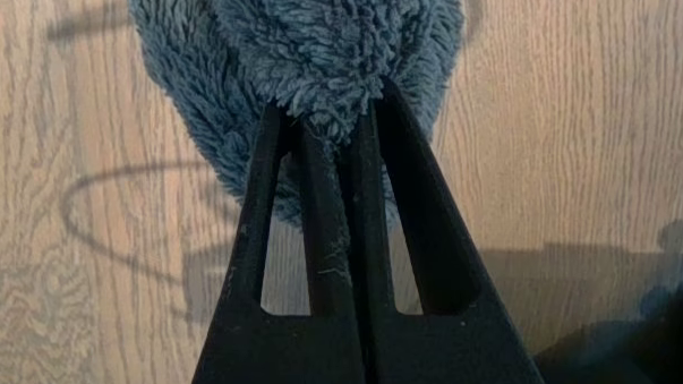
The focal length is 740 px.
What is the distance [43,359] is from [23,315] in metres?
0.044

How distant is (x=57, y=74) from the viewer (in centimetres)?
46.6

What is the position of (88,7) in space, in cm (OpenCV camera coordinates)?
(-16.0, -11.6, 44.8)

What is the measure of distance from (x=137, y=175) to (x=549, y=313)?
1.079ft

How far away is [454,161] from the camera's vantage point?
0.526 metres

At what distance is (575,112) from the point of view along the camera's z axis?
0.514 metres

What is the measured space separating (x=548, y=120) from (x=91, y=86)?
309 millimetres

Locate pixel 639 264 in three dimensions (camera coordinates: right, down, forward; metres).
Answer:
(0.219, 0.053, 0.578)

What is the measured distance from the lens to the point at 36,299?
54.9 centimetres

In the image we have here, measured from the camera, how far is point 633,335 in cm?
61.0

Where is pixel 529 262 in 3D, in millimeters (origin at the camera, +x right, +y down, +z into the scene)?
(137, 51, 570)

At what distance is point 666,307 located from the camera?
1.964 ft

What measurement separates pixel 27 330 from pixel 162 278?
0.386 ft

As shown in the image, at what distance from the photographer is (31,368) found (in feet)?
1.900

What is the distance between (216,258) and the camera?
552 millimetres

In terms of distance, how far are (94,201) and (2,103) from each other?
0.093 meters

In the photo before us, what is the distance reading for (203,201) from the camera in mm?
524

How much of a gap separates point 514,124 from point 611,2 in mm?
98
